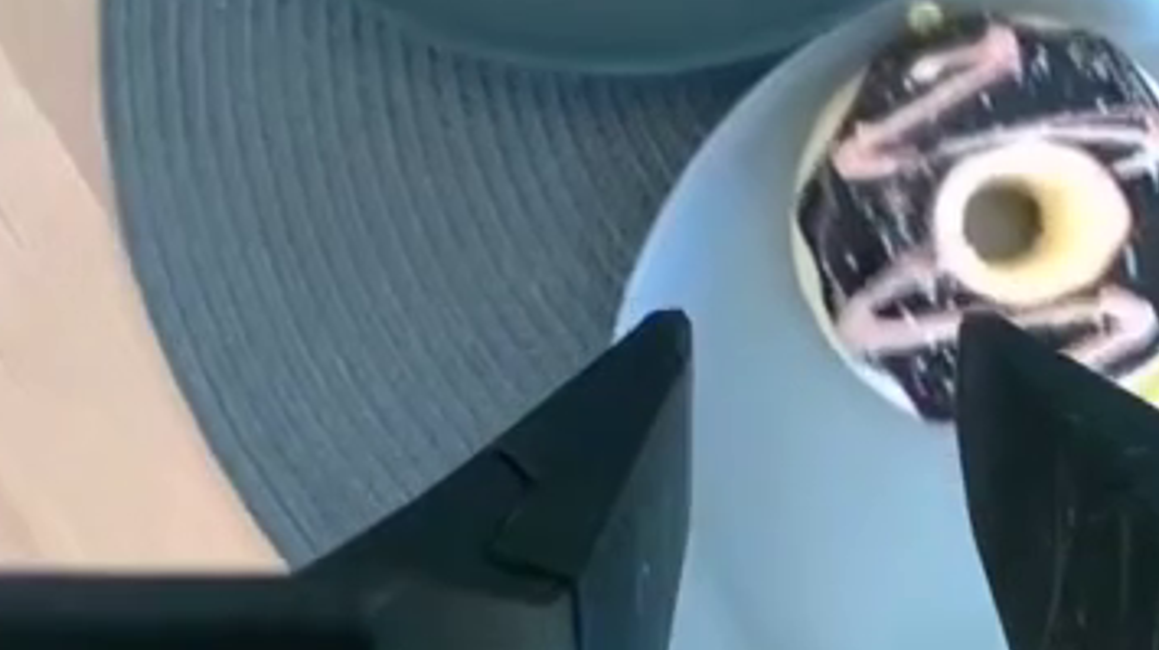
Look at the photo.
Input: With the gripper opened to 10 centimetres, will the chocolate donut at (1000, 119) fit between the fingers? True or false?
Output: true
